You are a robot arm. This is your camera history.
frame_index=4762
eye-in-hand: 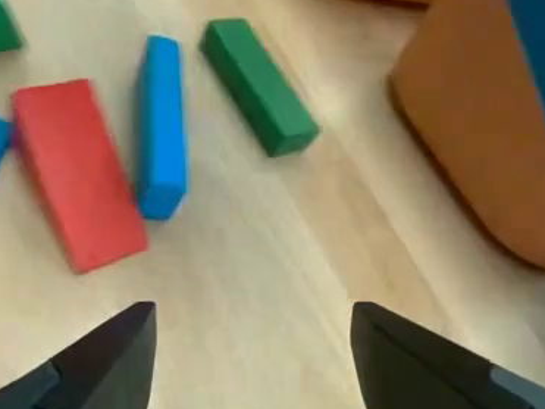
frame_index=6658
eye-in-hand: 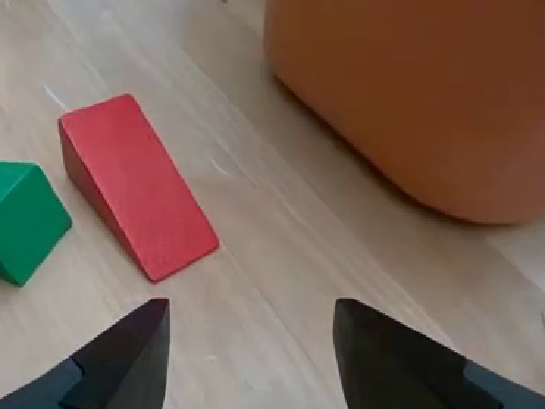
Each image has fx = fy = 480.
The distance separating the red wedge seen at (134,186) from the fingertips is 0.07 metres.
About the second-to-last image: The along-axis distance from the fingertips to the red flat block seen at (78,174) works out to 0.06 metres.
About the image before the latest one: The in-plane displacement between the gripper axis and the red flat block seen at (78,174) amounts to 0.06 metres to the left and 0.02 metres up.
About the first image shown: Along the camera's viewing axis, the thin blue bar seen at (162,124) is 0.18 metres out.
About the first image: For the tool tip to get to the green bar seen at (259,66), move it 0.01 metres to the right, 0.05 metres up and 0.15 metres forward.
